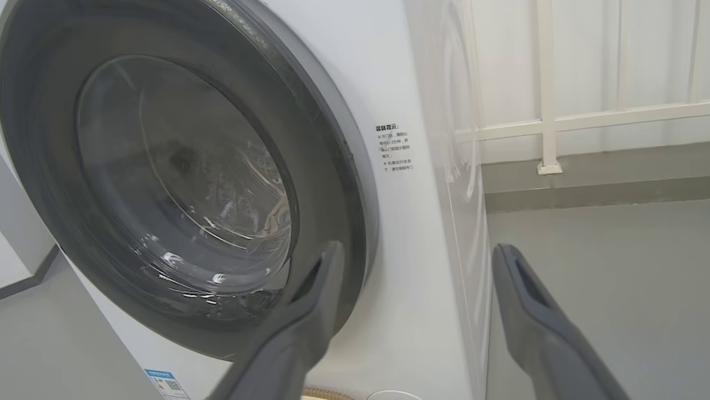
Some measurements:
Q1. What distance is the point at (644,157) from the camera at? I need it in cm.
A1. 99.3 cm.

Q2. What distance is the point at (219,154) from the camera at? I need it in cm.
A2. 47.7 cm.

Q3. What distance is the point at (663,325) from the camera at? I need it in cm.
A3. 59.3 cm.

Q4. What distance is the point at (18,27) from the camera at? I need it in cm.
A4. 39.0 cm.

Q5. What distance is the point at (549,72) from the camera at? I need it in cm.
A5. 93.7 cm.

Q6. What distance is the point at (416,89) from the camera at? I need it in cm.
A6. 31.7 cm.

